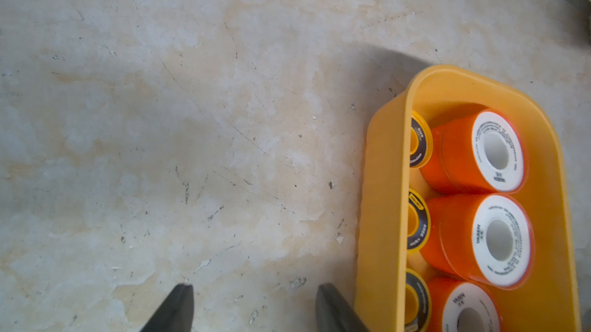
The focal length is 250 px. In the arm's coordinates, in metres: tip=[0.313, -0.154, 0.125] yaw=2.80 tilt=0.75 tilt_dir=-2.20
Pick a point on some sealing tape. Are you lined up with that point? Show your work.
Sealing tape: pixel (478, 163)
Going straight down, the gripper lands at: (226, 255)
Gap right in the image ≈ 0.203 m
Gap up in the image ≈ 0.068 m
Image right, in the arm's axes = (cos(yaw), sin(yaw)) = (cos(2.80), sin(2.80)) = (-0.942, 0.335)
Image up, in the arm's axes = (-sin(yaw), cos(yaw)) = (-0.335, -0.942)
Move = gap right × image right + gap up × image up = 0.203 × (-0.942, 0.335) + 0.068 × (-0.335, -0.942) = (-0.214, 0.004) m
Goal = tip + move = (0.313, -0.154) + (-0.214, 0.004) = (0.099, -0.150) m
Distance to move = √((-0.214)² + 0.004²) = 0.214 m
Lined up (within 0.02 m)? 0.214 ≥ 0.02, so no
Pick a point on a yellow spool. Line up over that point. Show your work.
Yellow spool: pixel (421, 136)
Going straight down, the gripper lands at: (226, 255)
Gap right in the image ≈ 0.179 m
Gap up in the image ≈ 0.097 m
Image right, in the arm's axes = (cos(yaw), sin(yaw)) = (cos(2.80), sin(2.80)) = (-0.942, 0.335)
Image up, in the arm's axes = (-sin(yaw), cos(yaw)) = (-0.335, -0.942)
Move = gap right × image right + gap up × image up = 0.179 × (-0.942, 0.335) + 0.097 × (-0.335, -0.942) = (-0.201, -0.031) m
Goal = tip + move = (0.313, -0.154) + (-0.201, -0.031) = (0.112, -0.185) m
Distance to move = √((-0.201)² + (-0.031)²) = 0.203 m
Lined up already (within 0.02 m)? 0.203 ≥ 0.02, so no
